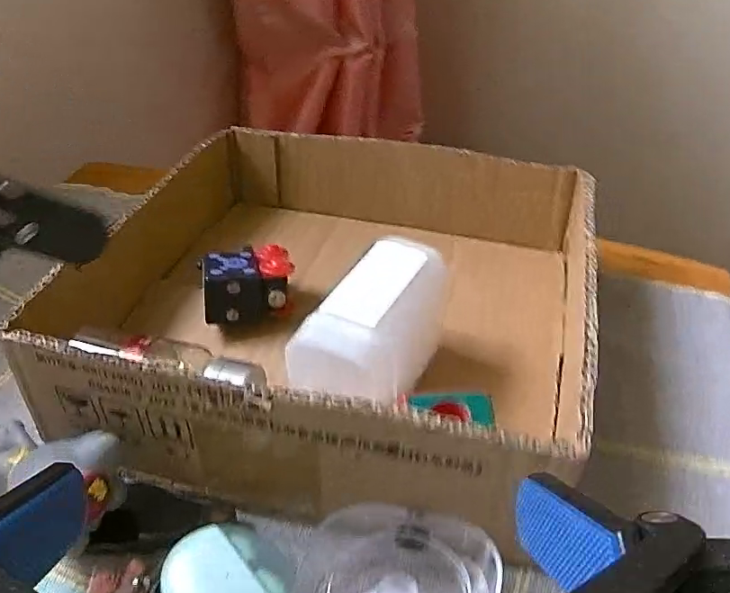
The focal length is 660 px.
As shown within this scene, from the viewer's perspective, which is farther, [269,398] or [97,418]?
[97,418]

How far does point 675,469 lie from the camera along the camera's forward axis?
30.9 cm

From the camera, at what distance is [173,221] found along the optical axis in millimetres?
401

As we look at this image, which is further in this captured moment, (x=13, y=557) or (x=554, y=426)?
(x=554, y=426)

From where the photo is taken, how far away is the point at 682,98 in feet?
3.179

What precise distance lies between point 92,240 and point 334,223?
0.280m

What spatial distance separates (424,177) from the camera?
0.440m

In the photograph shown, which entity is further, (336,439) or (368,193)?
(368,193)

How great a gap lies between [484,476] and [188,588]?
120mm

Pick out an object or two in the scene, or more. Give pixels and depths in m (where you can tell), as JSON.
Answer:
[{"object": "clear cup", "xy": [400, 588]}, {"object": "mint-green case", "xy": [224, 588], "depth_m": 0.234}]

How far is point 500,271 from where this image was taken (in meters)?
0.422

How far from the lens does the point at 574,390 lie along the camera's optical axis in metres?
0.260

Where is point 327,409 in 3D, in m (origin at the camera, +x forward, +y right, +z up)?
(0.235, -0.013, -0.040)

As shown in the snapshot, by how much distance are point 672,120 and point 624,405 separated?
0.822 m

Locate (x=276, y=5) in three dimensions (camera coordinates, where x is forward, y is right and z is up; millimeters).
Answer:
(770, -103, 360)

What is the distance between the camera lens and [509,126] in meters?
1.101

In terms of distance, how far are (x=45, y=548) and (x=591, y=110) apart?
108.9 centimetres

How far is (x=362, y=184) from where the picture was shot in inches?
17.85
